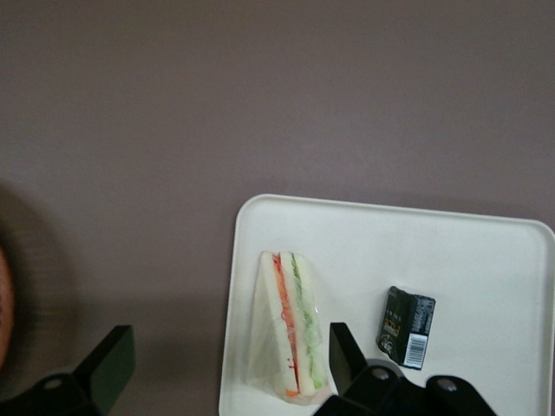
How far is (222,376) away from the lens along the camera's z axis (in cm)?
36.2

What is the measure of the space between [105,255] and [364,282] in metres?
0.29

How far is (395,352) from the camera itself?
13.27 inches

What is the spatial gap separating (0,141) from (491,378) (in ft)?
2.00

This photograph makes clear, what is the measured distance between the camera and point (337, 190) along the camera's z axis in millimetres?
385

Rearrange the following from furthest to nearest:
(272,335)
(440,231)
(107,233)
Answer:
(440,231) → (107,233) → (272,335)

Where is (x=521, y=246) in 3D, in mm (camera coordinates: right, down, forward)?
(289, 41, 399)

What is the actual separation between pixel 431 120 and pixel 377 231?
14.9 centimetres

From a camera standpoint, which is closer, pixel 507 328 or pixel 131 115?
pixel 131 115

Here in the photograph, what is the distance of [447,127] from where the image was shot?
15.70 inches

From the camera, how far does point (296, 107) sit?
38.6 centimetres

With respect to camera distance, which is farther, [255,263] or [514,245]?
[514,245]

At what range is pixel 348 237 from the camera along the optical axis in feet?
1.25

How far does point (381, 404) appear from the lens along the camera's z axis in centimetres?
8.8

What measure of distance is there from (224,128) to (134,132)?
3.86 inches

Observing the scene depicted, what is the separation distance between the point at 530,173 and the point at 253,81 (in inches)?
13.75

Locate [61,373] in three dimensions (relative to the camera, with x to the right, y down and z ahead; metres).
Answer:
(-0.069, 0.051, 0.106)

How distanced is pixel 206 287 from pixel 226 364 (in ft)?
0.28

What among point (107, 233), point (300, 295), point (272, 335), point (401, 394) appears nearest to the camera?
point (401, 394)

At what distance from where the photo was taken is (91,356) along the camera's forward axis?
0.12m

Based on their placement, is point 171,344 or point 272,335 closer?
point 272,335

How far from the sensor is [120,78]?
1.218 feet

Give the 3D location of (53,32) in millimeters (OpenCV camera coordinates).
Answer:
(-248, -198, 367)
